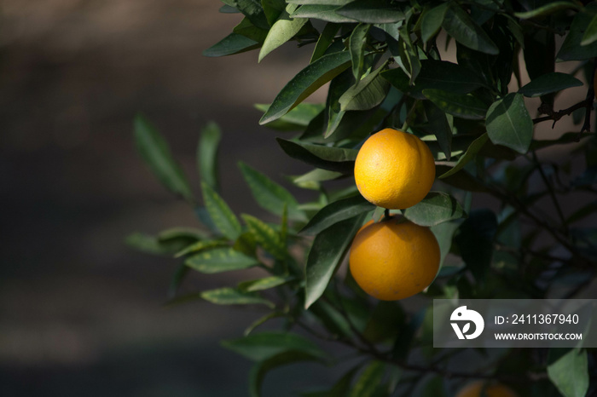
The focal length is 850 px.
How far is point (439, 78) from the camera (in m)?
0.594
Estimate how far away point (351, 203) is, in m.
0.650
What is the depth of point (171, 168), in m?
0.945
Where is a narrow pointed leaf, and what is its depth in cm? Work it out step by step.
Position in the image: (327, 256)
Endpoints: (304, 306), (356, 215)
Apparent size = √((356 − 304)² + (306 − 215)²) = 105 px
Actual size ≈ 7.8 cm
Distance = focal length × actual size / apparent size = 850 × 7.8 / 105 = 63.1 cm
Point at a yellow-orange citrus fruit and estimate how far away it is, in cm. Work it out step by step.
Position in the image: (394, 259)
Endpoints: (349, 263), (439, 255)
Apparent size = √((439 − 349)² + (263 − 255)²) = 90 px
Actual size ≈ 6.8 cm
Distance = focal length × actual size / apparent size = 850 × 6.8 / 90 = 64.2 cm
